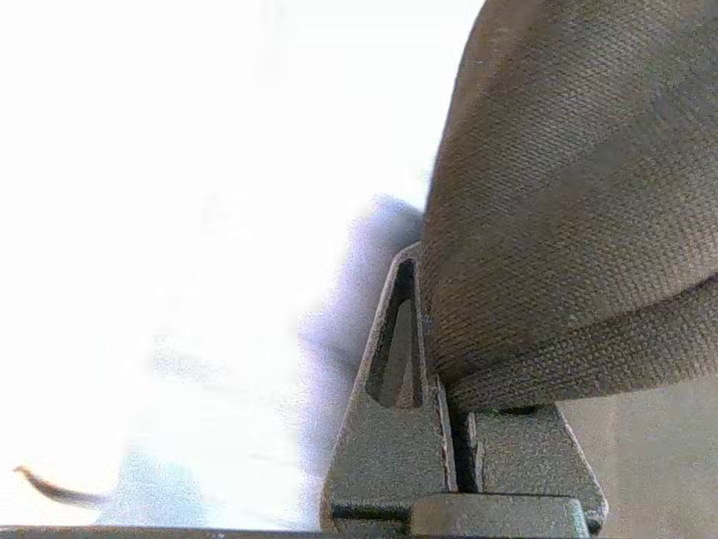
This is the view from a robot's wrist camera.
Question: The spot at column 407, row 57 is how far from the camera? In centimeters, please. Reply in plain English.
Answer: From where the picture was taken, the spot at column 407, row 57 is about 25.0 centimeters away.

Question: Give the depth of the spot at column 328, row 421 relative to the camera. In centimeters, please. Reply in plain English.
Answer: The spot at column 328, row 421 lies at roughly 25.2 centimeters from the camera.

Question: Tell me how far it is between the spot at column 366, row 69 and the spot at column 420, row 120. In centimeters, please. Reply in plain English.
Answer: The straight-line distance between the spot at column 366, row 69 and the spot at column 420, row 120 is 3.7 centimeters.

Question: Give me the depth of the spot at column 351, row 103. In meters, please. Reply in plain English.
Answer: The camera sees the spot at column 351, row 103 at a depth of 0.249 meters.

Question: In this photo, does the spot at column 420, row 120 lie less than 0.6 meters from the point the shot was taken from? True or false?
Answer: true

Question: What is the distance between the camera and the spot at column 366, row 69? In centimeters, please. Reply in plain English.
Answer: The range from the camera to the spot at column 366, row 69 is 24.9 centimeters.

